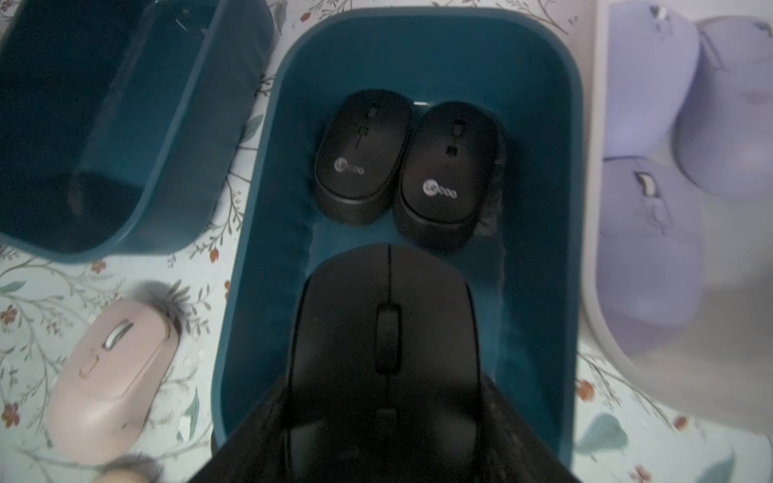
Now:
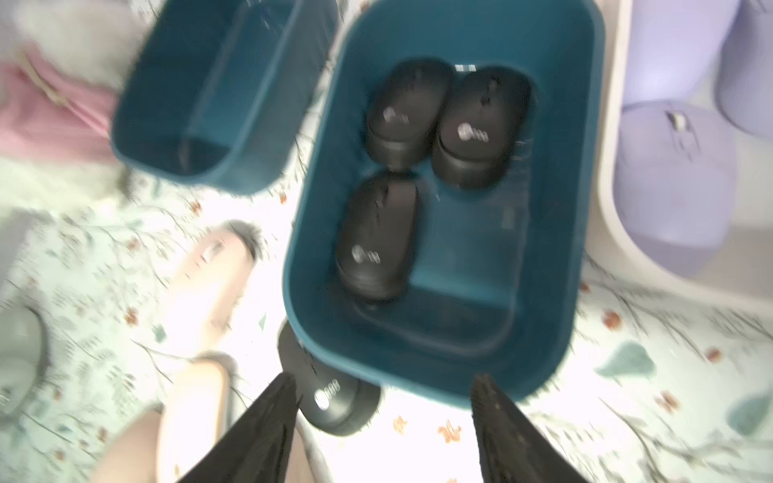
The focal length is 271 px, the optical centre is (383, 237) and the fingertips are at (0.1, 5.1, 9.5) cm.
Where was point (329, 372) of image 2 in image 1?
out of view
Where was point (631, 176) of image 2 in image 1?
[605, 246]
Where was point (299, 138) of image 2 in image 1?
[232, 179]
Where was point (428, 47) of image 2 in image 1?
[385, 78]
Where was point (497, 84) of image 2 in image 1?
[463, 129]
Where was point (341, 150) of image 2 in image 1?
[284, 205]
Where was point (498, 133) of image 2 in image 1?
[467, 189]
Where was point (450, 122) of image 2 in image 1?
[413, 174]
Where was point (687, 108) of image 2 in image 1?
[654, 169]
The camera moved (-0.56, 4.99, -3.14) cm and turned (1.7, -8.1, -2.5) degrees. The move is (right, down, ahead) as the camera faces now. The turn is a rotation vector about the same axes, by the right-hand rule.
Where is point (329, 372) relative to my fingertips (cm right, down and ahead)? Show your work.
Same point in image 1: out of view, so can't triangulate
Depth: about 19.2 cm
Right of the camera: about -3.8 cm
Down from the camera: about 8.9 cm
From the fingertips = (right, down, depth) - fingertips = (-3.8, 8.9, 19.2) - (0.1, 5.1, 9.5) = (-3.9, 3.8, 9.7) cm
Between the fingers? no
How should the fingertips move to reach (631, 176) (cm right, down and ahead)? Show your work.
Same point in image 1: (605, 246)
Lens distortion: small
Corrected for the turn = (605, 246) rotated by (-1.7, 8.1, 2.5) degrees = (678, 268)
Shift in y = 268 - 176 = 92 px
Pixels from centre = 268 - 237 = 31 px
Depth = (focal length * move down - pixels from centre * move ahead) / shift = (271 * 4.99 - 31 * (-3.14)) / 92 = (1352.29 - (-97.34)) / 92 = 1449.63 / 92 = 15.8 cm
Right of the camera: about 14.5 cm
Down from the camera: about -3.3 cm
From the fingertips = (right, down, depth) - fingertips = (14.5, -3.3, 15.8) - (0.1, 5.1, 9.5) = (14.4, -8.4, 6.3) cm
Between the fingers? no
